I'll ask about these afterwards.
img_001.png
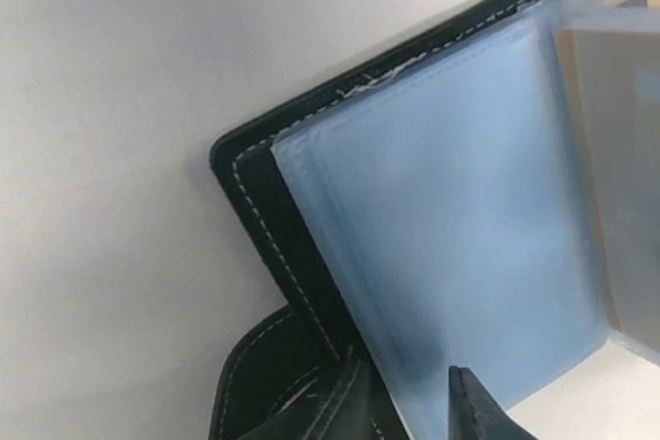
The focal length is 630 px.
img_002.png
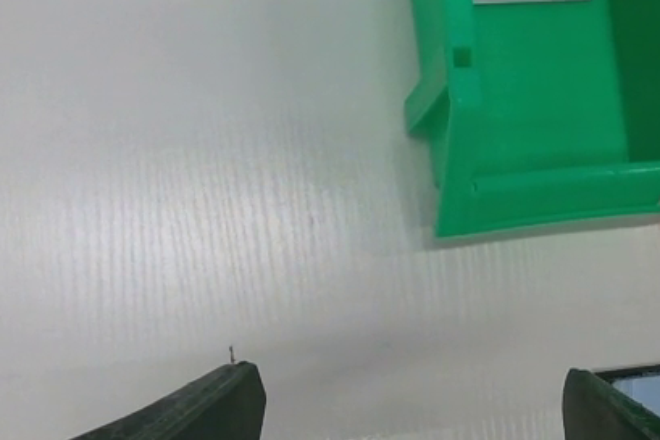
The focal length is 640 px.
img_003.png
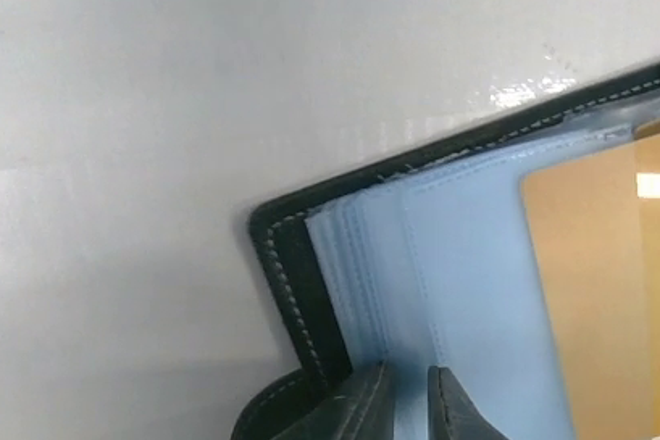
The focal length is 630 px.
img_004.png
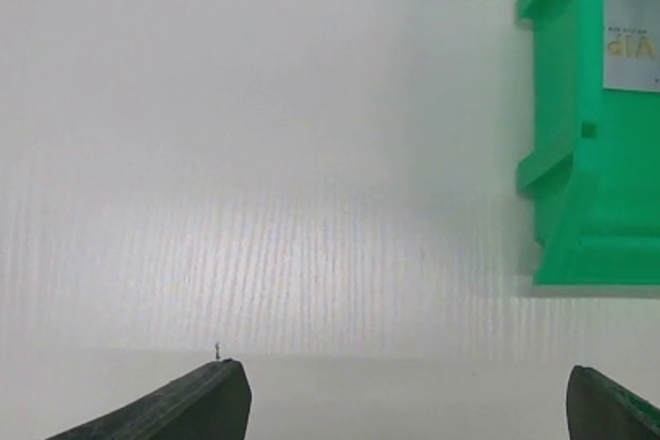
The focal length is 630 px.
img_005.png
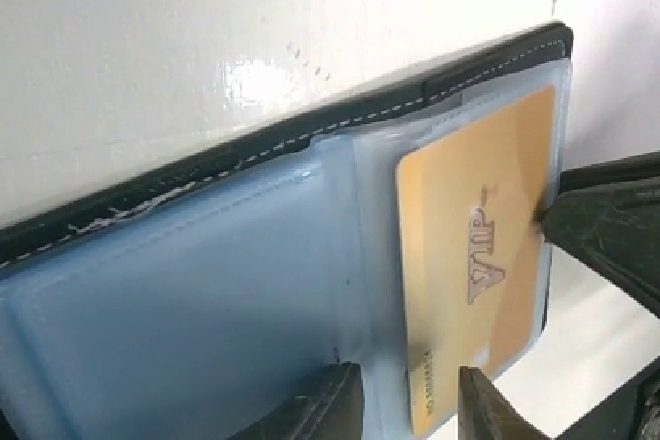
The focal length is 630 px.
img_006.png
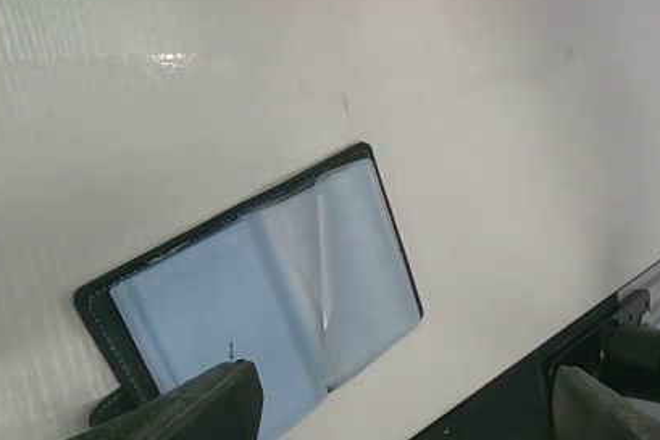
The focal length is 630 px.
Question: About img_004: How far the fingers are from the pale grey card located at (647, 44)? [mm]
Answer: 270

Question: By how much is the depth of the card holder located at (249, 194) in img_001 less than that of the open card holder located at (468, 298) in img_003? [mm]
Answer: 21

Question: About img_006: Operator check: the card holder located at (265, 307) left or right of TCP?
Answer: left

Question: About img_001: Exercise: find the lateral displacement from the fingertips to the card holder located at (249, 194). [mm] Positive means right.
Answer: -31

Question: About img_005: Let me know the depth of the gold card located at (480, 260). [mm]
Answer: 162

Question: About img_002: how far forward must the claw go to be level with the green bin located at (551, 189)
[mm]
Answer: 116

